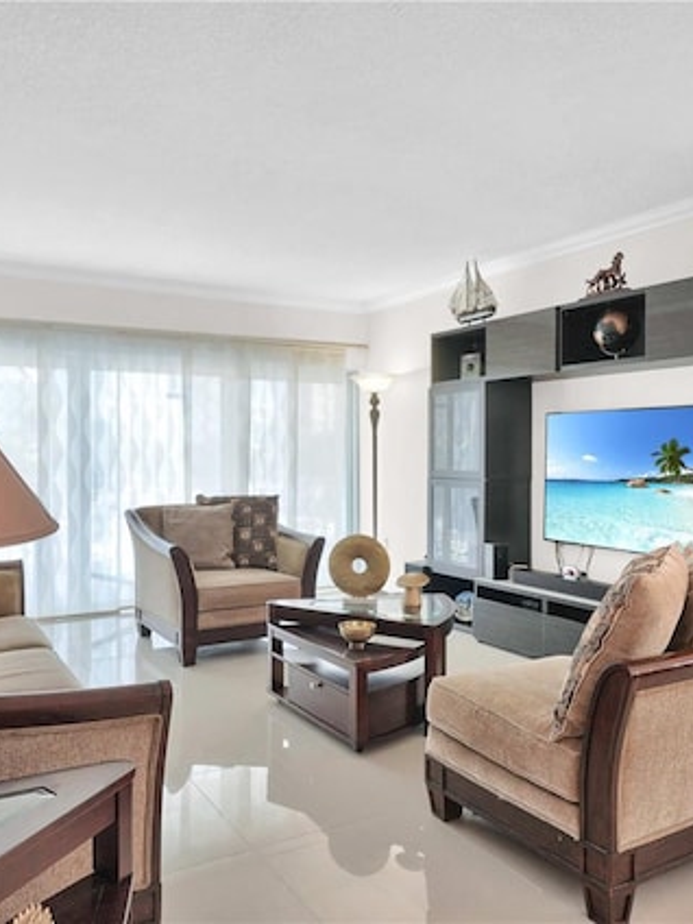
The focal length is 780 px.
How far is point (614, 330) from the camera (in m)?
4.113
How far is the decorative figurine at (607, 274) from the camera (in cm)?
417.6
